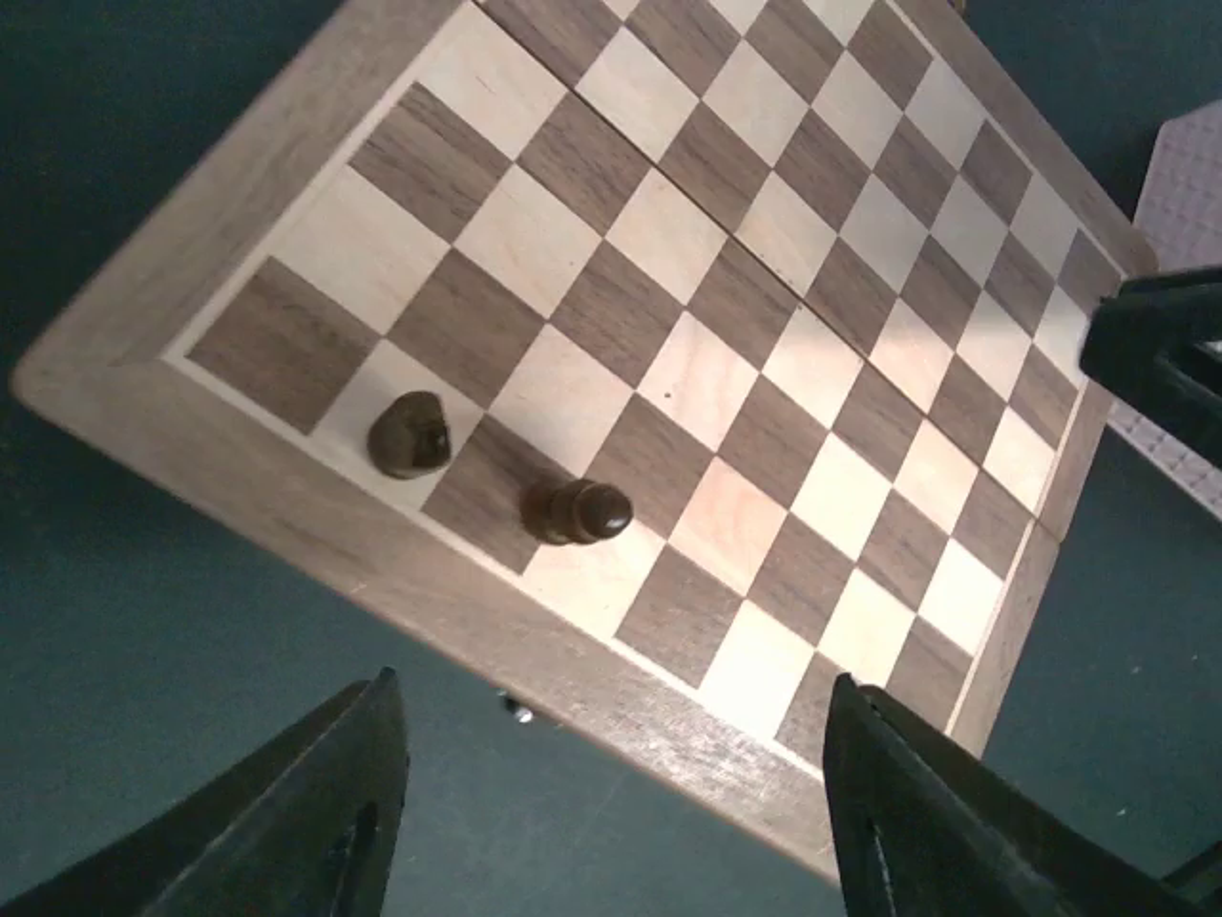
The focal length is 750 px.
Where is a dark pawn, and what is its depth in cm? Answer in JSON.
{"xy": [409, 438], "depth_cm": 14.6}
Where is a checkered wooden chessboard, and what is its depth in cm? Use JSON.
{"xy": [718, 258], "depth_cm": 22.1}
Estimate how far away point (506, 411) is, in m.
0.191
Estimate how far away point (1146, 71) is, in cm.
36.7
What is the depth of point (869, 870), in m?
0.080
